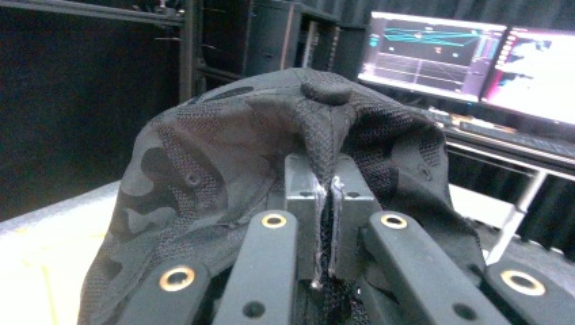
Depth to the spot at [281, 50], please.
Relative to the camera, the spot at [281, 50] sits at a depth of 1.34 metres.
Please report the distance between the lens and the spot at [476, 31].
The z-distance from the camera to the spot at [476, 31] is 1.32 metres.
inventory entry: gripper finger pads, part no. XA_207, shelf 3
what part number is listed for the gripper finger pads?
the part number listed is XA_207.
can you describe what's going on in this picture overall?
a grey gripper is holding up a dark piece of fabric headwear close to the camera. behind it there's a room with glowing monitors, dark curtains and some black metal framing.
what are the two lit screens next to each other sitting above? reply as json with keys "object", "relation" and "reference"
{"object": "two lit screens", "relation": "above", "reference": "desk"}
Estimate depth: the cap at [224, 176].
From the lens, the cap at [224, 176] is about 0.12 metres away.
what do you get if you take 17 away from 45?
45 minus 17 is 28.
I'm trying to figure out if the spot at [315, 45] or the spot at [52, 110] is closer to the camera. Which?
Depth-wise, of the spot at [315, 45] and the spot at [52, 110], the nearer is the spot at [52, 110].
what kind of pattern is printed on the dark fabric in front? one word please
camouflage
